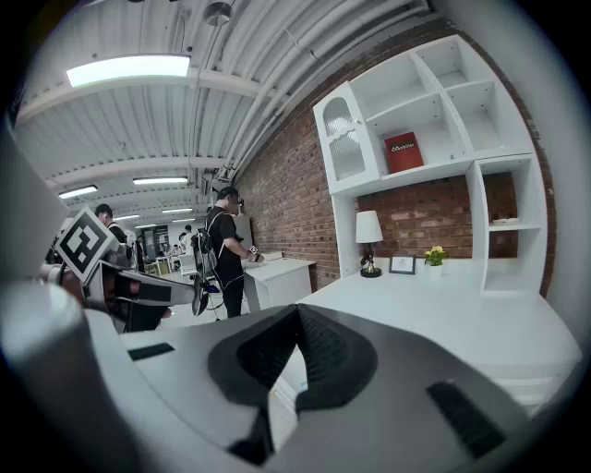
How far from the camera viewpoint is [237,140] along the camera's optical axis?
5.852 feet

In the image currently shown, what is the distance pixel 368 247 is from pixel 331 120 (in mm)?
802

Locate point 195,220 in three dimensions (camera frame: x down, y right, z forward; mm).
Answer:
(-547, -3668, 4336)

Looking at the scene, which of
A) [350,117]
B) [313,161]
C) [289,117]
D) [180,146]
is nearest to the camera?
[350,117]

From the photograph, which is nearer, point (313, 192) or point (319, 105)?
point (319, 105)

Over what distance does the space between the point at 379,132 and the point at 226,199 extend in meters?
1.425

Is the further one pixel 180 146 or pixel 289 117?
pixel 180 146

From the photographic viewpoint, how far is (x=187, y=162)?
2.299 metres

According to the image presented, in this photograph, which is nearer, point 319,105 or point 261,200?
point 319,105

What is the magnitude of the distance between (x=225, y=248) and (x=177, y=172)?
333.1cm

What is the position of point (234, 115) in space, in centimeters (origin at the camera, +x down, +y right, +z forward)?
(-186.8, -99.8, 167.7)

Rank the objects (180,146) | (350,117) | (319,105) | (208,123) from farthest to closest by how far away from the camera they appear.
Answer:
1. (180,146)
2. (208,123)
3. (319,105)
4. (350,117)

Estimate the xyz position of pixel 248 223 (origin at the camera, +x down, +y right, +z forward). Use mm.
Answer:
(-246, -963, 2648)

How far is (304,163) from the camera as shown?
137.8cm

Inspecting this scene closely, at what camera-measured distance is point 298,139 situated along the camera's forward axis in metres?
1.386

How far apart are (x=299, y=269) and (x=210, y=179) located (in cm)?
363.9

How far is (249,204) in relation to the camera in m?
2.688

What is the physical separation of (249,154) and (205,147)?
3.319 feet

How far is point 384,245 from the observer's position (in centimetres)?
87.1

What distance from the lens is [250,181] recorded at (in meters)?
2.531

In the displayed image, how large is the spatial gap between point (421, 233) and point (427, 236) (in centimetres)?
4.0

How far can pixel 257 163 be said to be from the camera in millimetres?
2255

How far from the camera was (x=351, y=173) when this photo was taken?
0.669m
